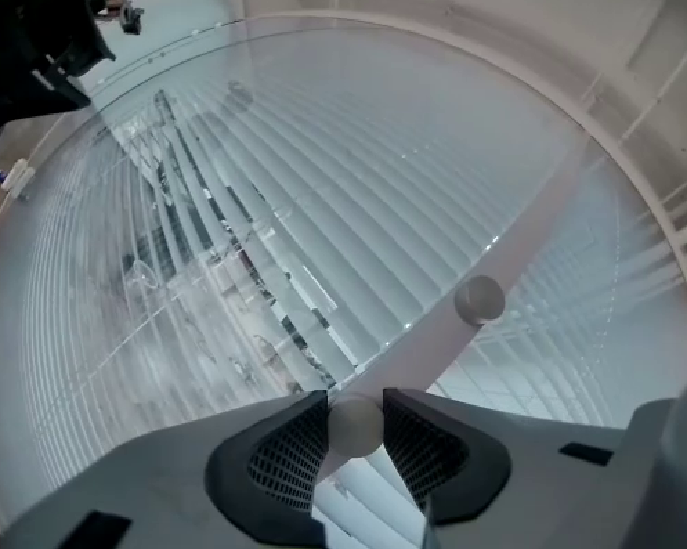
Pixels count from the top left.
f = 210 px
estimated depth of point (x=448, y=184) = 7.5in
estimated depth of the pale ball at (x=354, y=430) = 3.7in
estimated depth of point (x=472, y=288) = 4.5in
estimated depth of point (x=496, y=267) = 5.4in
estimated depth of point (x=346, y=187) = 7.2in
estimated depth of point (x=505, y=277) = 5.5in
